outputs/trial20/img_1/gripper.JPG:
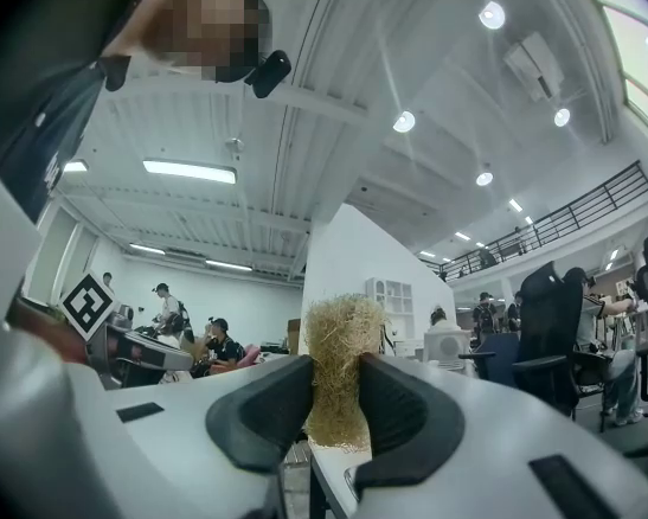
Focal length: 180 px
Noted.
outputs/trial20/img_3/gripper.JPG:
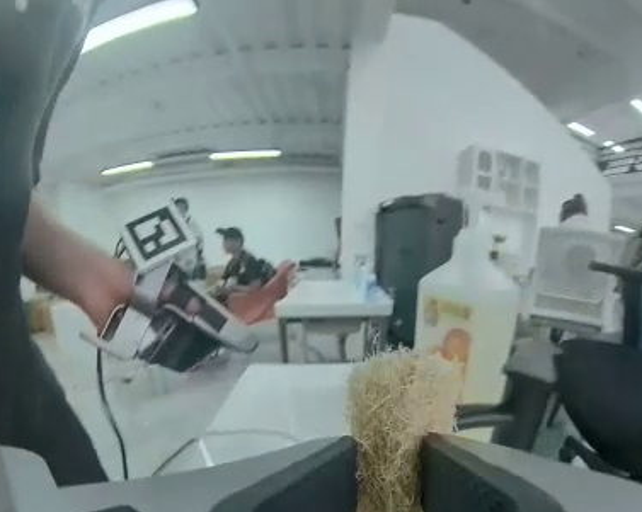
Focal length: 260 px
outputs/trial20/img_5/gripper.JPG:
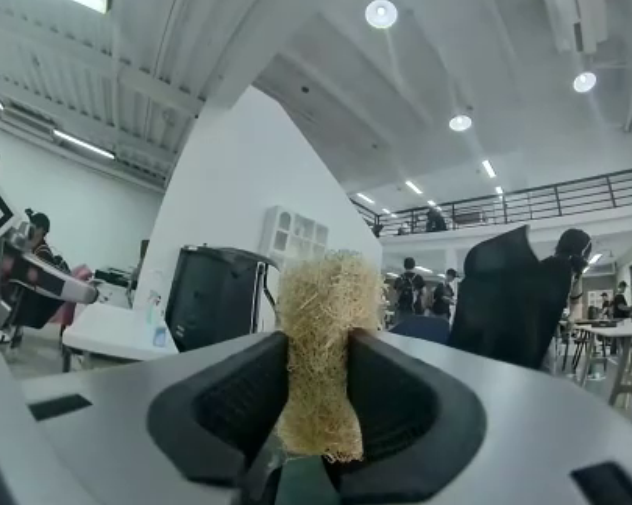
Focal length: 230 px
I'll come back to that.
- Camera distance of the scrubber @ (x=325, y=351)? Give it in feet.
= 0.3
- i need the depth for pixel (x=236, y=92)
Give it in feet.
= 5.6
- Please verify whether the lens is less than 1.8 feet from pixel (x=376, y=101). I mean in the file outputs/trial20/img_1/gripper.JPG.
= nope
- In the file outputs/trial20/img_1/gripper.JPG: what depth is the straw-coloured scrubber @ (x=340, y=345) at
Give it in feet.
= 0.3
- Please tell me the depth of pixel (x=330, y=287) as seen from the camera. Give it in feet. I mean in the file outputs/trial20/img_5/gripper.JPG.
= 0.4
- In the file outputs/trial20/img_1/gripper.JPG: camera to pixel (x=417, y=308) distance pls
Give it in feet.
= 11.3
